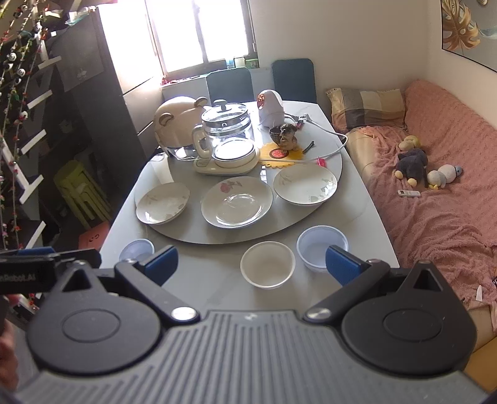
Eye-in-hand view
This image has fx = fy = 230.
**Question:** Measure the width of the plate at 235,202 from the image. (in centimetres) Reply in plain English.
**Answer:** That'd be about 20.1cm.

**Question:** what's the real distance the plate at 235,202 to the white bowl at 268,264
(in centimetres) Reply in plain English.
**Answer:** Around 21.6cm, point to point.

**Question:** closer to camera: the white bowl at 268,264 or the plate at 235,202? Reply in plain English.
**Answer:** The white bowl sits closer.

